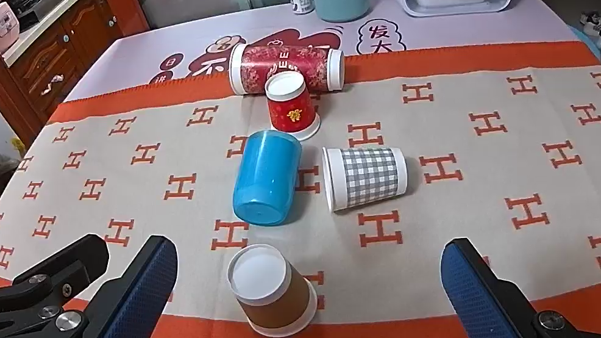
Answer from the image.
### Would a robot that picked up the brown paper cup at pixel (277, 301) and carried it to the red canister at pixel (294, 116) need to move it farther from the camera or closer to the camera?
farther

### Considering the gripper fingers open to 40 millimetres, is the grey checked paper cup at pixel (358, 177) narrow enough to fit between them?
no

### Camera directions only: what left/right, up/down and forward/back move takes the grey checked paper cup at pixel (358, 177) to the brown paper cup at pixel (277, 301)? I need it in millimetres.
left: 84 / down: 104 / back: 102

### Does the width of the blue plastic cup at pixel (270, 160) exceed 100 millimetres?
no

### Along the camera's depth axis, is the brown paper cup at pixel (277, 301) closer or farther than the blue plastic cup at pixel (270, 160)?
closer

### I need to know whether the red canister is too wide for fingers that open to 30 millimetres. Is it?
yes

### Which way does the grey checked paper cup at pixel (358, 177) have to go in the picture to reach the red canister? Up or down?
up

